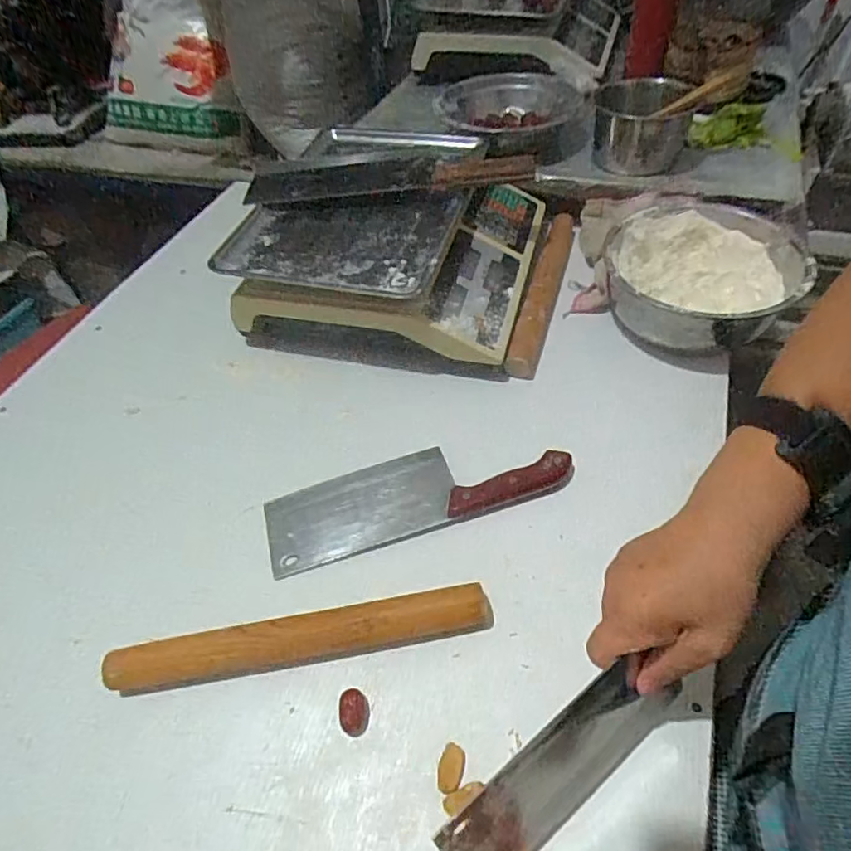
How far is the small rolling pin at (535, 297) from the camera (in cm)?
68.8
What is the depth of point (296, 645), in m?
0.412
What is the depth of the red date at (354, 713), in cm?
40.0
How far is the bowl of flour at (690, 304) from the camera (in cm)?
61.3
